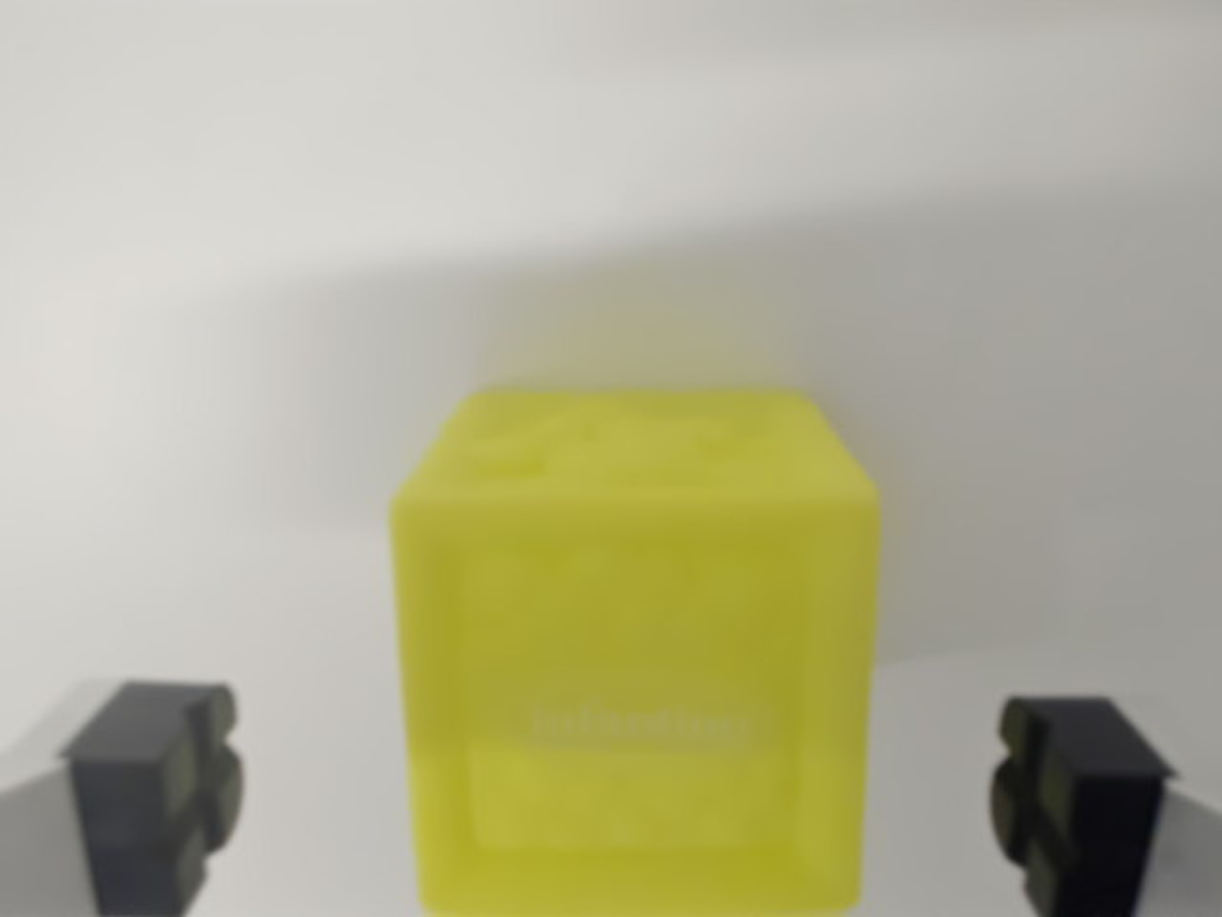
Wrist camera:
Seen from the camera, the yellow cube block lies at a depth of 11 cm.
